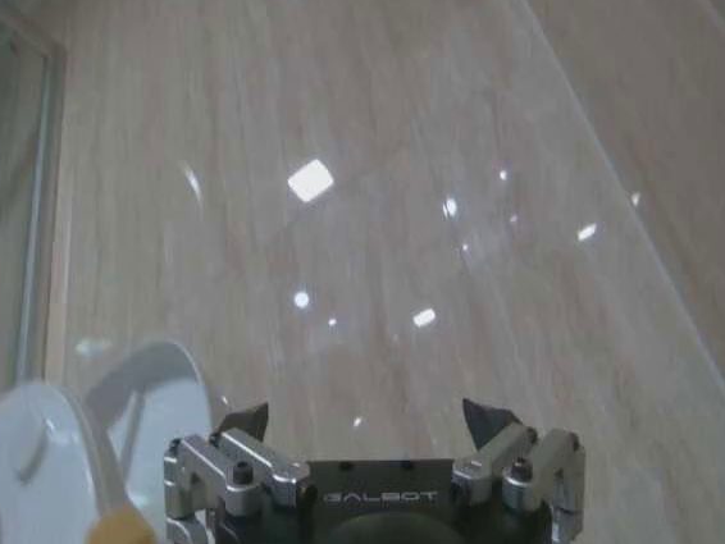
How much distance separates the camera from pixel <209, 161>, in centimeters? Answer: About 81.6 cm.
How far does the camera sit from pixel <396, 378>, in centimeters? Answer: About 52.3 cm from the camera.
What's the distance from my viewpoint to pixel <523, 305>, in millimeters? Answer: Its depth is about 476 mm.
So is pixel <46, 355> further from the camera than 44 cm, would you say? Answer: yes
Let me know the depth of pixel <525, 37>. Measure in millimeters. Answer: It's about 571 mm away.
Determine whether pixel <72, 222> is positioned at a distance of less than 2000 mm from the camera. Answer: yes
